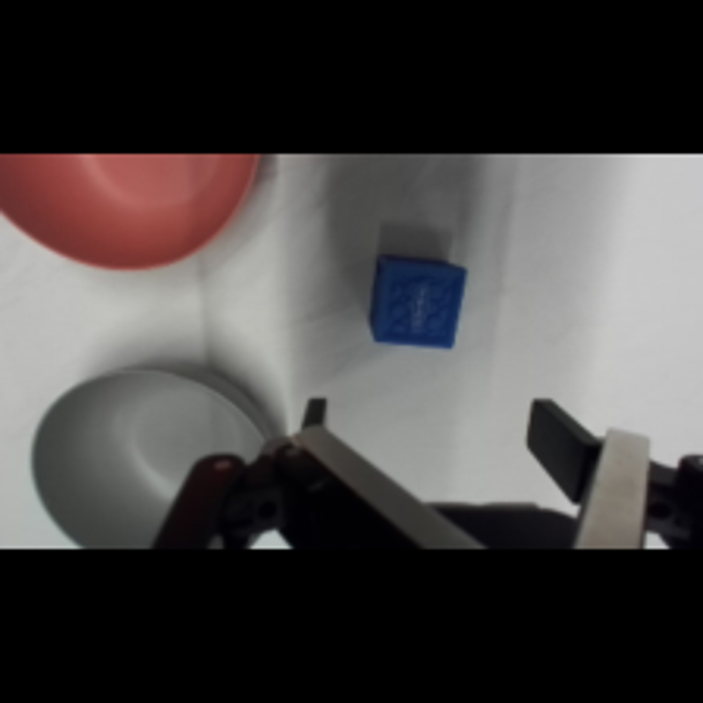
Please report the distance between the lens and the pink bowl near (x=127, y=205). Round it. Write numbers in words.
eleven inches

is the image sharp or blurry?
A bit soft and blurry

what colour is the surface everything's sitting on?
The surface is white, with some greyish shadows.

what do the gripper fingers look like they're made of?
They look like metal bars with black tips, possibly plastic or rubber.

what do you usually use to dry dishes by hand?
A tea towel

Tell me how far into the scene the grey bowl near (x=133, y=472) sits, measured from the camera. Round it. Write numbers in words.
thirteen inches

Along the viewing direction, how far away is the blue cube near (x=418, y=299)? Round it. Write numbers in words.
ten inches

